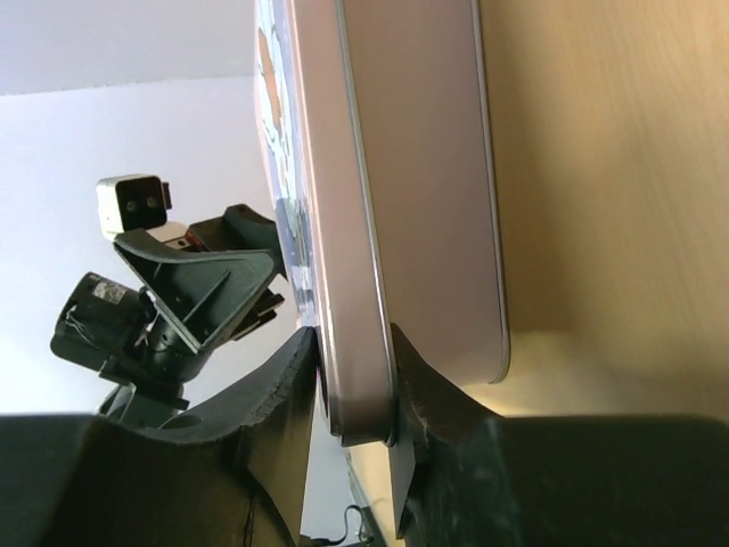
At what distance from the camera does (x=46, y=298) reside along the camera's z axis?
0.76 m

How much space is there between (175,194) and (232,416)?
0.83 metres

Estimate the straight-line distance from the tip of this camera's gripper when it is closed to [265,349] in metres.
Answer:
0.71

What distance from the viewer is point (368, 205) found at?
0.12 metres

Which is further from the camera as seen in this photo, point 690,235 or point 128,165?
point 128,165

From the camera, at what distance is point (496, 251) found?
15.1cm

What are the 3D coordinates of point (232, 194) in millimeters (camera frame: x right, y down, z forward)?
(-249, -153, 837)

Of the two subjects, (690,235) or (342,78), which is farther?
(342,78)

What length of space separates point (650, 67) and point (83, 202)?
899 mm

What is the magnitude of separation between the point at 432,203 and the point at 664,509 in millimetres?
122

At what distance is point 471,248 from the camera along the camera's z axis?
0.15 meters

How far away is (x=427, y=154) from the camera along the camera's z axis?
14.3cm

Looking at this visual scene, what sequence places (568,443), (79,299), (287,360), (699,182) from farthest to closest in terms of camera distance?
(79,299) → (287,360) → (699,182) → (568,443)

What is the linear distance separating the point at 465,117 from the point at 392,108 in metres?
0.02

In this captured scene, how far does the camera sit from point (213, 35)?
2.401 ft

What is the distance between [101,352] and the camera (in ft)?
1.23

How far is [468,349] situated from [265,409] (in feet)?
0.29

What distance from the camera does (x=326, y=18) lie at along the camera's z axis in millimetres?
124

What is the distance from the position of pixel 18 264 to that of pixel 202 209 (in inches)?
12.39

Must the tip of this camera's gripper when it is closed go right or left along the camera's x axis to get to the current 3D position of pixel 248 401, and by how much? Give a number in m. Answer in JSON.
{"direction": "left", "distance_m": 0.017}

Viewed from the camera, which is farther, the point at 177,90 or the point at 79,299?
the point at 177,90

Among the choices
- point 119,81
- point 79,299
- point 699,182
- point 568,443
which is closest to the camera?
point 568,443

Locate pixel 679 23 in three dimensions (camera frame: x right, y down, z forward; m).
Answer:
(0.049, -0.039, 0.069)

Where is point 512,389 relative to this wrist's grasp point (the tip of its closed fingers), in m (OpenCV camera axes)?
(0.055, 0.019, 0.004)

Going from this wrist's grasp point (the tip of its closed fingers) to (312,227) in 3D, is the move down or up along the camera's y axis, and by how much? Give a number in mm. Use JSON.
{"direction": "up", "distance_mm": 33}

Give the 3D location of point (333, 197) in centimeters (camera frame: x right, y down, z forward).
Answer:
(-0.9, -2.1, 12.2)

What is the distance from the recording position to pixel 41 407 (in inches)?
29.27
